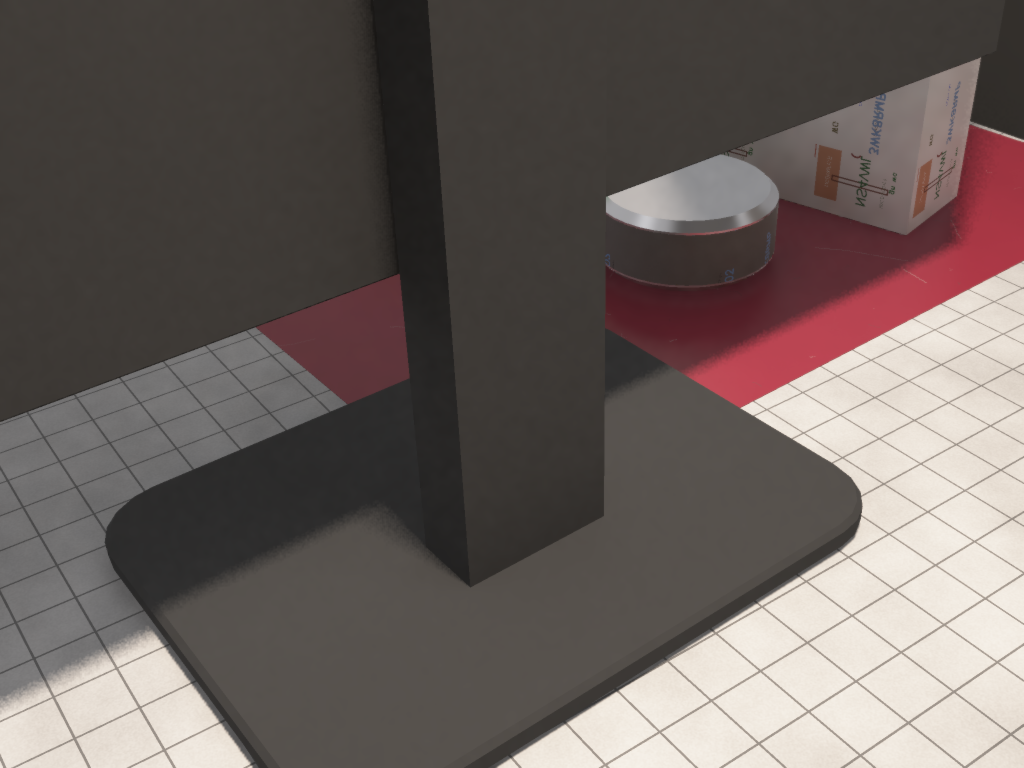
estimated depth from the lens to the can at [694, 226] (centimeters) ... 54
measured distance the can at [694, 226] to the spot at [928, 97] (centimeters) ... 13
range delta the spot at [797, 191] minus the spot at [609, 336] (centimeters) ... 12
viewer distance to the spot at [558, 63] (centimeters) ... 32
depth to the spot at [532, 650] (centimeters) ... 37
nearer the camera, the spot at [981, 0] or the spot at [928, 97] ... spot at [981, 0]
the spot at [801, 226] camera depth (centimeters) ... 61
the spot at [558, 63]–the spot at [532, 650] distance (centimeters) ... 17
